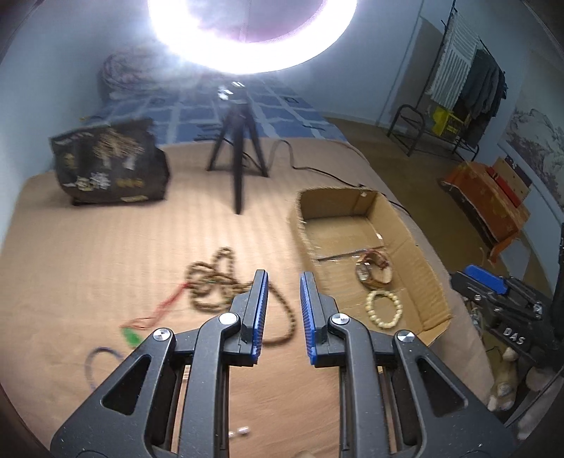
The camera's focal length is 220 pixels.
How much depth separates the surface at [382, 334] from the surface at [142, 65]?
=> The offset in depth of the surface at [142, 65] relative to the surface at [382, 334] is 543 mm.
How far away from the viewer does the surface at [147, 83] sit?
=> The camera depth at the surface at [147, 83] is 691 mm.
Tell me the distance from the camera to the surface at [427, 82].
=> Looking through the camera, the surface at [427, 82] is about 1170 mm away.
Which is closer to where the photo was taken from, the surface at [454, 178] or the surface at [348, 129]?
=> Between the surface at [348, 129] and the surface at [454, 178], the nearer to the camera turns out to be the surface at [454, 178].
Tell me the distance between the surface at [454, 178] and the surface at [382, 334].
=> The surface at [454, 178] and the surface at [382, 334] are 1711 mm apart.
Find the distance between the surface at [468, 192] and the camera.
=> The distance between the lens and the surface at [468, 192] is 1118 mm.
